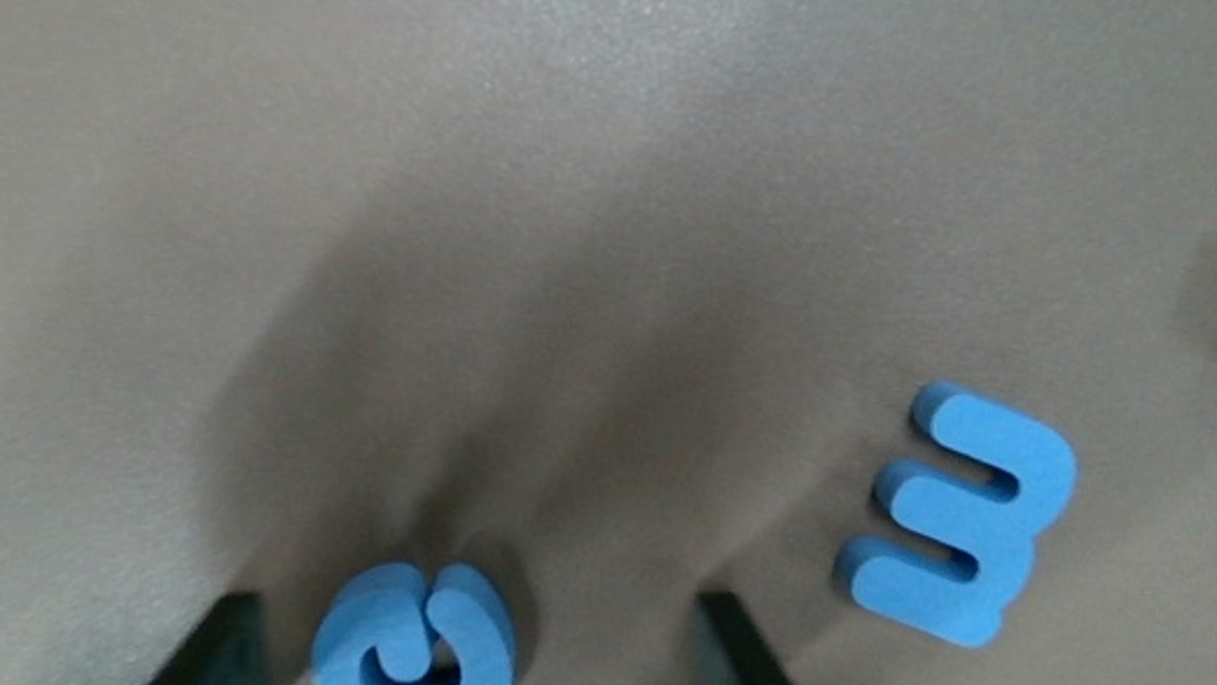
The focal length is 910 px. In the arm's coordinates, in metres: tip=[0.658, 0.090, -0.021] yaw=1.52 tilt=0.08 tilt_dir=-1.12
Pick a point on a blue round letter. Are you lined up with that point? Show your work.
Blue round letter: at (414, 665)
Going straight down, the gripper lands at: (481, 618)
Error right in the picture ≈ -0.006 m
Error up in the picture ≈ 0.007 m (measured parallel to the ground, though from here the point appears below the landing spot)
Picture right, in the arm's axes = (cos(yaw), sin(yaw)) = (cos(1.52), sin(1.52)) = (0.051, 0.999)
Picture up, in the arm's axes = (-sin(yaw), cos(yaw)) = (-0.999, 0.051)
Move = error right × picture right + error up × picture up = -0.006 × (0.051, 0.999) + 0.007 × (-0.999, 0.051) = (-0.007, -0.006) m
New position = tip + move = (0.658, 0.090) + (-0.007, -0.006) = (0.651, 0.084) m
Length of the move = √((-0.007)² + (-0.006)²) = 0.009 m
Lined up (within 0.02 m)? 0.009 < 0.02, so yes
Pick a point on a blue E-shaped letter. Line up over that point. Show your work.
Blue E-shaped letter: at (961, 515)
Going straight down, the gripper lands at: (481, 618)
Error right in the picture ≈ 0.075 m
Error up in the picture ≈ 0.029 m
Picture right, in the arm's axes = (cos(yaw), sin(yaw)) = (cos(1.52), sin(1.52)) = (0.051, 0.999)
Picture up, in the arm's axes = (-sin(yaw), cos(yaw)) = (-0.999, 0.051)
Move = error right × picture right + error up × picture up = 0.075 × (0.051, 0.999) + 0.029 × (-0.999, 0.051) = (-0.025, 0.076) m
New position = tip + move = (0.658, 0.090) + (-0.025, 0.076) = (0.633, 0.166) m
Length of the move = √((-0.025)² + 0.076²) = 0.080 m
Lined up before the move (within 0.02 m)? 0.080 ≥ 0.02, so no
